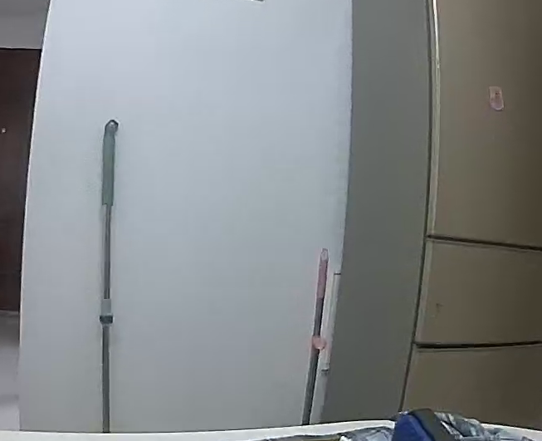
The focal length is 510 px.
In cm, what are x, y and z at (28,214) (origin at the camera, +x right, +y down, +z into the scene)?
(-67.2, -2.4, 131.3)

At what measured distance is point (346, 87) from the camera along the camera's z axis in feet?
5.279

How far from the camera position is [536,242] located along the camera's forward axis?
4.065 feet

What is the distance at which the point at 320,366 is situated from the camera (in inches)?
63.12

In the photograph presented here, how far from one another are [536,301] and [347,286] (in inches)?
22.80

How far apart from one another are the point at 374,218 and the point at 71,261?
86.0 cm

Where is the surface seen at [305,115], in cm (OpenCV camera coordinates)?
(11.1, -32.4, 156.7)

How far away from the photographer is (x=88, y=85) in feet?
4.470

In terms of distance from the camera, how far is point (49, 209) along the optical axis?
133.3cm

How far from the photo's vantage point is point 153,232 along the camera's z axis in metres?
1.430

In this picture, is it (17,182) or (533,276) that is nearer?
(533,276)

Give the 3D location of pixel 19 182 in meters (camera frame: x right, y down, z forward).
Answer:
(-1.954, -0.330, 3.657)

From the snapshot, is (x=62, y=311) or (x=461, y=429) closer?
(x=461, y=429)

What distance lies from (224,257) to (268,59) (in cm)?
62.4

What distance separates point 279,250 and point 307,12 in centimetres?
77.3

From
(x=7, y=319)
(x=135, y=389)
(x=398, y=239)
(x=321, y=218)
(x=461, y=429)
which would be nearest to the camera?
(x=461, y=429)

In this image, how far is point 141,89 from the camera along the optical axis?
141.2cm

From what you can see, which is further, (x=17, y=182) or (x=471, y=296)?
(x=17, y=182)

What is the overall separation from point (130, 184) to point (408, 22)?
891 mm

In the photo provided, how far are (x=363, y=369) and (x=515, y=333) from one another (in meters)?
0.438

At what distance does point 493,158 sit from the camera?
1.179m

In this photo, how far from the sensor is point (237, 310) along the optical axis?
4.962 feet

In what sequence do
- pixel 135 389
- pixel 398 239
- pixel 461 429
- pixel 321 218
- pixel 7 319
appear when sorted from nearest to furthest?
pixel 461 429 → pixel 398 239 → pixel 135 389 → pixel 321 218 → pixel 7 319
